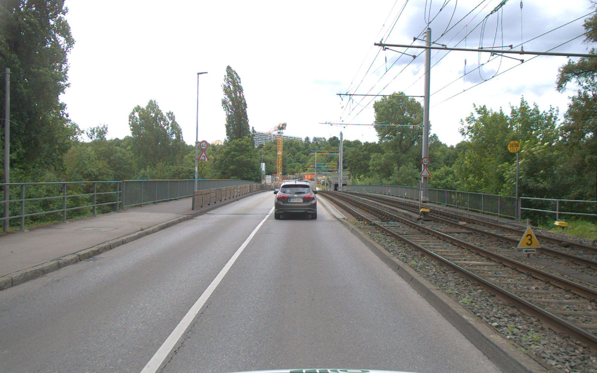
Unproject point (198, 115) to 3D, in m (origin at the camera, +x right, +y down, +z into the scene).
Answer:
(-7.49, -4.66, 35.89)

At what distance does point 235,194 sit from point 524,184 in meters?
21.7

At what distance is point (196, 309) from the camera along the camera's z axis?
20.1 ft

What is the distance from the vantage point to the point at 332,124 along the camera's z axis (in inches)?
1410

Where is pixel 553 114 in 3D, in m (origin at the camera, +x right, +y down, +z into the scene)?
(12.86, -3.38, 25.76)

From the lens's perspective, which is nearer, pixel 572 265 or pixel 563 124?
pixel 572 265

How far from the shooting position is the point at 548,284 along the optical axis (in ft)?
28.4

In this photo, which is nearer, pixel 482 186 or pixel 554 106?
pixel 554 106

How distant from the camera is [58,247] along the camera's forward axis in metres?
10.8

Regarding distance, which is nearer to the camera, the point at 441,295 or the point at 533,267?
the point at 441,295

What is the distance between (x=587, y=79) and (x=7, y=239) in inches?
900

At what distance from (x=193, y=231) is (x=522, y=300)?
10961 millimetres

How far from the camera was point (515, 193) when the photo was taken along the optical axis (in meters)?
22.7

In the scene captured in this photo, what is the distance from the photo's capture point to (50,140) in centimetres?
1970

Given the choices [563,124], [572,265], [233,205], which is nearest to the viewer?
[572,265]

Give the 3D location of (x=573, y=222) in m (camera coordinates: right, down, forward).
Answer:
(9.76, 1.35, 18.13)

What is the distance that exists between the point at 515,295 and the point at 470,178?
22425 mm

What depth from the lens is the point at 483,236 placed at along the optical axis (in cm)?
1567

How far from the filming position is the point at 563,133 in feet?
71.6

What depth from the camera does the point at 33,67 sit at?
18015 mm

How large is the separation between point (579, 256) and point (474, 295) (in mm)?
6702

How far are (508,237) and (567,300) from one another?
29.1ft

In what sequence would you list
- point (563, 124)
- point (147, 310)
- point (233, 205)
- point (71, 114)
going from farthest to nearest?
1. point (233, 205)
2. point (71, 114)
3. point (563, 124)
4. point (147, 310)
